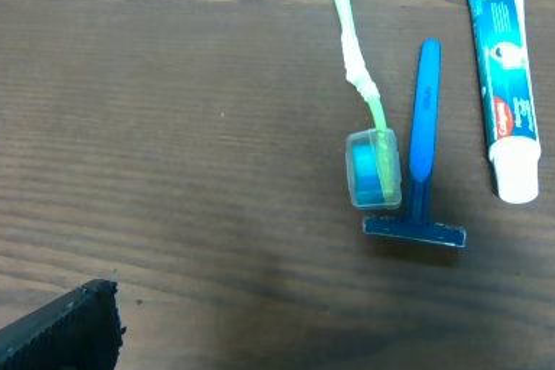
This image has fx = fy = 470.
Do we move right or left to line up with the blue razor near column 411, row 227?
=> Right.
Current distance from fingertips to the toothbrush near column 356, row 71? (in cm)
=> 17.1 centimeters.
How far in front of the end effector tip, along its axis, is the blue razor near column 411, row 227? (in cm)
=> 8.8 centimeters.
